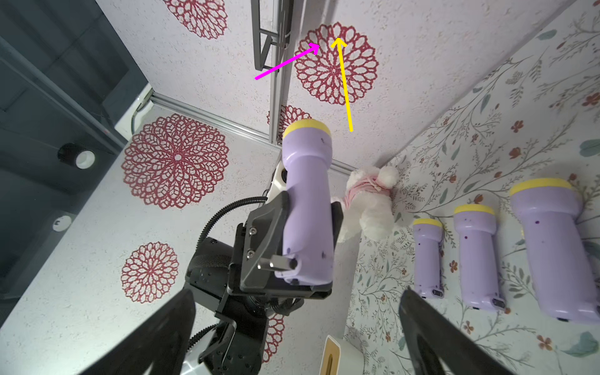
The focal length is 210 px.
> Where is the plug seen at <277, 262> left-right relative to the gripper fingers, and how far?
left by 0.013 m
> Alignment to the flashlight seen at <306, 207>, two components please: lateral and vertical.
right by 0.005 m; up by 0.009 m
